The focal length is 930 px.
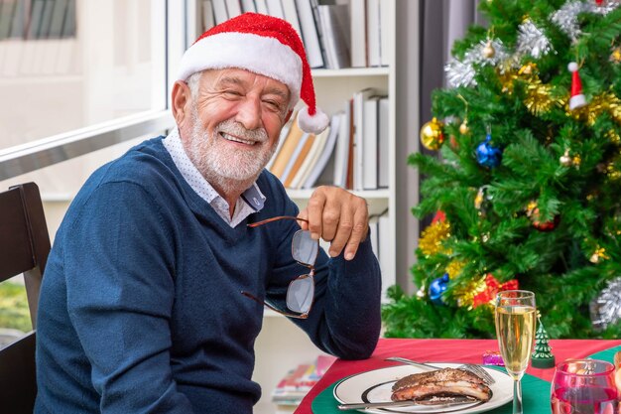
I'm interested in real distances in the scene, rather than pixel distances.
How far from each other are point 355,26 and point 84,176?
1.01m

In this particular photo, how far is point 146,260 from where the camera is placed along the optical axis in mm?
1279

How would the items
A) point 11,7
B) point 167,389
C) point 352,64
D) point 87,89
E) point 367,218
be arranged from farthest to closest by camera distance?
1. point 352,64
2. point 87,89
3. point 11,7
4. point 367,218
5. point 167,389

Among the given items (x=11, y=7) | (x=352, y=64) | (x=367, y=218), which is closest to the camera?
(x=367, y=218)

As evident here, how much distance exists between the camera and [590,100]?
2.27m

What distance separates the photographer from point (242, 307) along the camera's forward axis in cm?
147

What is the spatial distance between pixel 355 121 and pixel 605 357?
1.73m

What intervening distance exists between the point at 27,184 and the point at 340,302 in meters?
0.56

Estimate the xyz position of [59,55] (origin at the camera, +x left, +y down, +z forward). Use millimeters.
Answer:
(650, -393, 2395)

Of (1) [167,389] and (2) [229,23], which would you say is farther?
(2) [229,23]

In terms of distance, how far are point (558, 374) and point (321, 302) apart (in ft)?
2.42

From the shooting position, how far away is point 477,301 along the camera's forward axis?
2.41 metres

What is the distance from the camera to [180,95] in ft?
5.32

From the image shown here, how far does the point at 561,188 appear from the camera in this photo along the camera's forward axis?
7.73 ft

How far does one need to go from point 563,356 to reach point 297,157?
170 centimetres

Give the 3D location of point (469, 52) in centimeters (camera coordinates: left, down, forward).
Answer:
(-42, -41, 246)

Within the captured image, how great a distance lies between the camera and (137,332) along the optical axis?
1.22 m

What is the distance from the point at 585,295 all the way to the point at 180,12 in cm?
165

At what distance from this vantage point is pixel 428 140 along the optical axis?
2596mm

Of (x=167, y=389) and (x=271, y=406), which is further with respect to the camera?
(x=271, y=406)

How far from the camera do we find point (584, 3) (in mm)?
2348

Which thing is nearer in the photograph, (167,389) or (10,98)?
(167,389)

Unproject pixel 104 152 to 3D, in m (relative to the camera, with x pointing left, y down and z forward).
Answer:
(0.61, -0.16, 2.75)
